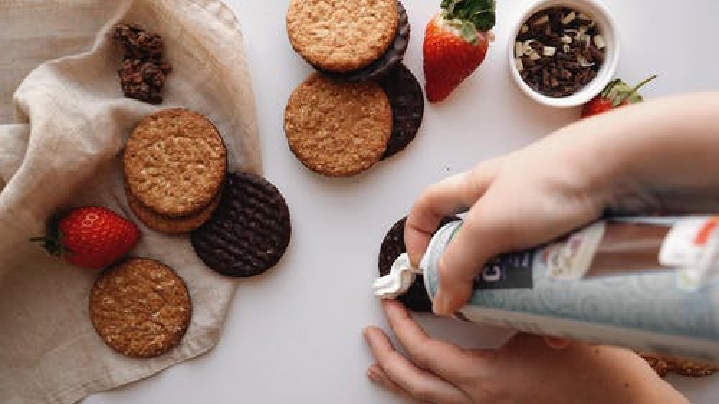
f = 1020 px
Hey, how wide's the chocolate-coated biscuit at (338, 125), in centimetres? 6.9 centimetres wide.
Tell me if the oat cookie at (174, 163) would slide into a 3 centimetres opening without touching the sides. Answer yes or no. No
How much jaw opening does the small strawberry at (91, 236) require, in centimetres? 4.0 centimetres wide.
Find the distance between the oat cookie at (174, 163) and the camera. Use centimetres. About 65.8 centimetres.
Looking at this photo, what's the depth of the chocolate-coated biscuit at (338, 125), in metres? Roughly 0.667 metres.
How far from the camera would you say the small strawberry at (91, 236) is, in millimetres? I'd estimate 646 millimetres.
